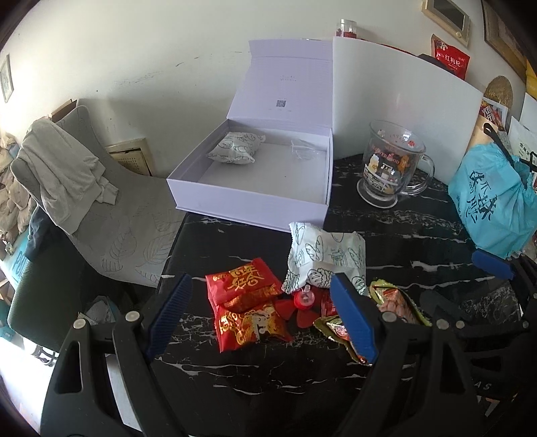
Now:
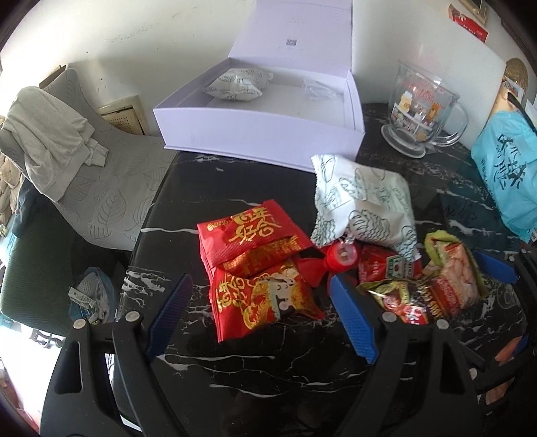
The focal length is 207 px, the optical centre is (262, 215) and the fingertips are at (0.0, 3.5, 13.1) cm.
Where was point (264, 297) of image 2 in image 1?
[250, 325]
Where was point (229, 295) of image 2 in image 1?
[227, 323]
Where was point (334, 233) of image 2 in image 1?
[297, 284]
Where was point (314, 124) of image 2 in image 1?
[289, 200]
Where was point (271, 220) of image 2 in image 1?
[256, 274]
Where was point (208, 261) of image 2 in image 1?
[213, 301]
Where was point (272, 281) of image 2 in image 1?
[255, 315]
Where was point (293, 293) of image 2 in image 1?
[269, 323]
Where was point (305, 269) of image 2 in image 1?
[280, 307]
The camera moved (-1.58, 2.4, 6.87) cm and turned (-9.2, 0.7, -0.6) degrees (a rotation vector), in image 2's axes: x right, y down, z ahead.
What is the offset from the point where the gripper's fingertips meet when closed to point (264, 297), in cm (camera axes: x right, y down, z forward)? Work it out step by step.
Match in image 1: (250, 325)
Lens distortion: too large to triangulate
Depth by eye: about 11.2 cm
Right of the camera: about 0.1 cm
Down from the camera: about 4.7 cm
Offset = (right, down, depth) - fingertips = (0.1, 4.7, 11.2) - (0.0, 3.5, 13.1) = (0.1, 1.2, -1.9) cm
Would the fingertips close on that exact spot? yes
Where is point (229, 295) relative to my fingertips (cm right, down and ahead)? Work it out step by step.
Match in image 1: (227, 323)
Lens distortion: too large to triangulate
Depth by eye: about 11.4 cm
Right of the camera: about -2.0 cm
Down from the camera: about 4.7 cm
Offset = (right, down, depth) - fingertips = (-2.0, 4.7, 11.4) - (0.0, 3.5, 13.1) = (-2.0, 1.2, -1.7) cm
Would the fingertips close on that exact spot? yes
